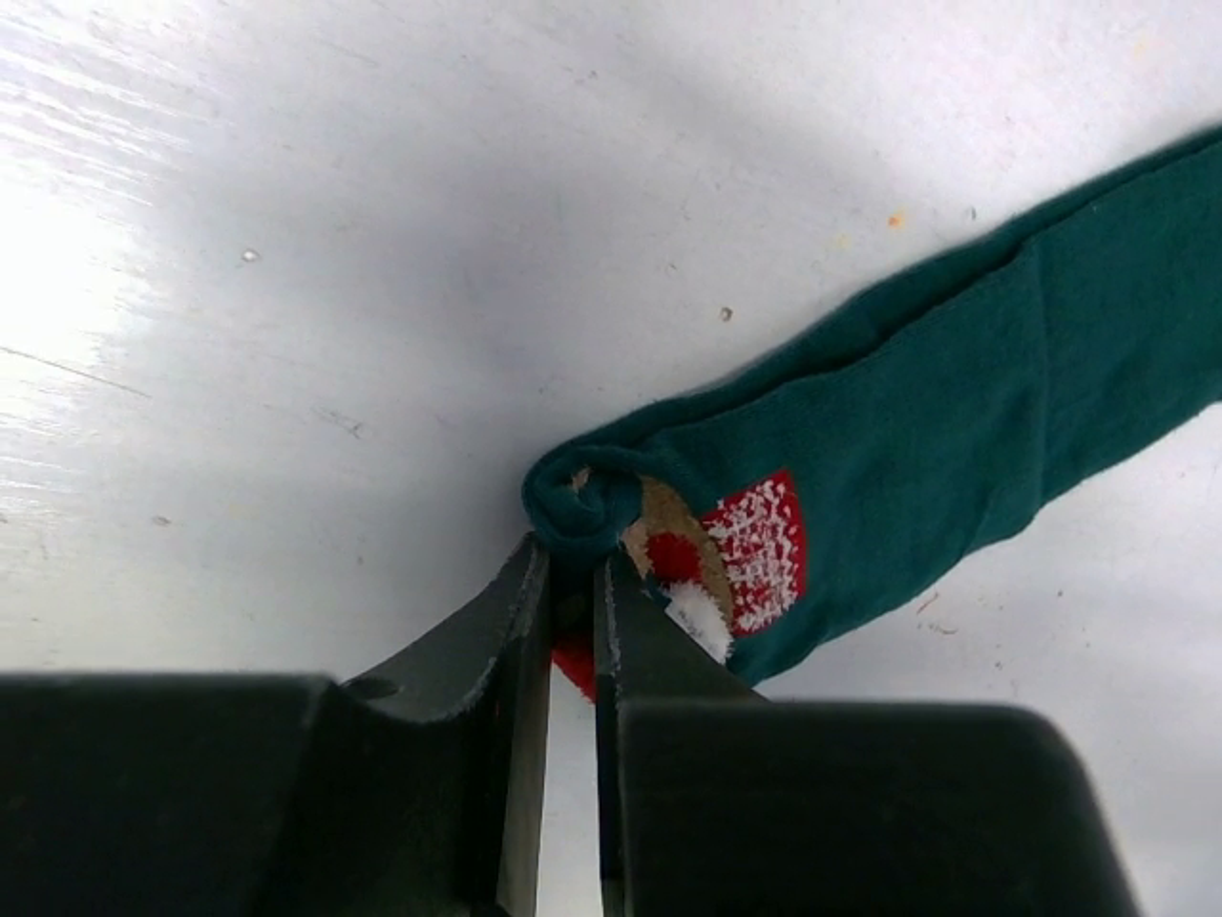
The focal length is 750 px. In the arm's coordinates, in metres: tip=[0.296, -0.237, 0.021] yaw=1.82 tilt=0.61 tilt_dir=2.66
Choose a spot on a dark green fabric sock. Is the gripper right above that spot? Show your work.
Dark green fabric sock: at (892, 444)
Where the gripper would land: (555, 523)
Error right in the picture ~ 0.079 m
Error up in the picture ~ 0.011 m
Picture right, in the arm's axes = (cos(yaw), sin(yaw)) = (cos(1.82), sin(1.82)) = (-0.247, 0.969)
Picture up, in the arm's axes = (-sin(yaw), cos(yaw)) = (-0.969, -0.247)
Move = error right * picture right + error up * picture up = 0.079 * (-0.247, 0.969) + 0.011 * (-0.969, -0.247) = (-0.030, 0.074) m
Goal = tip + move = (0.296, -0.237) + (-0.030, 0.074) = (0.266, -0.163) m
Length of the move = sqrt((-0.030)**2 + 0.074**2) = 0.080 m
Lined up (within 0.02 m)? 0.080 >= 0.02, so no
